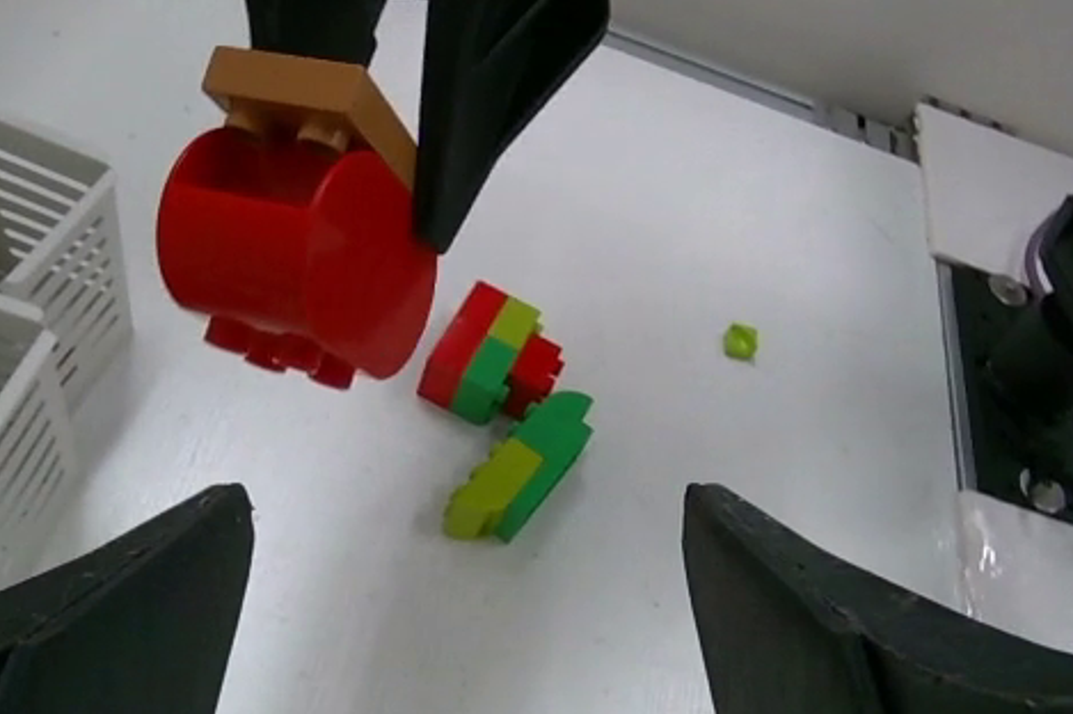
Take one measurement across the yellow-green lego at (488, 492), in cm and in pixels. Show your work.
True span ≈ 5.4 cm
Edges: (456, 538), (522, 445)
Apparent span = sqrt((522 - 456)^2 + (538 - 445)^2) = 114 px
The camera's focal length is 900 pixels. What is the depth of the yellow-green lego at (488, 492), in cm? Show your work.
Distance from the camera = focal length * true span / apparent span = 900 * 5.4 / 114 = 42.6 cm
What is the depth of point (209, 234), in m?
0.16
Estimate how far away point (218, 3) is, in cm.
60.8
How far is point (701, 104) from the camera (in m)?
0.69
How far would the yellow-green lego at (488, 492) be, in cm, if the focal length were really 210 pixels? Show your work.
Distance from the camera = focal length * true span / apparent span = 210 * 5.4 / 114 = 9.9 cm
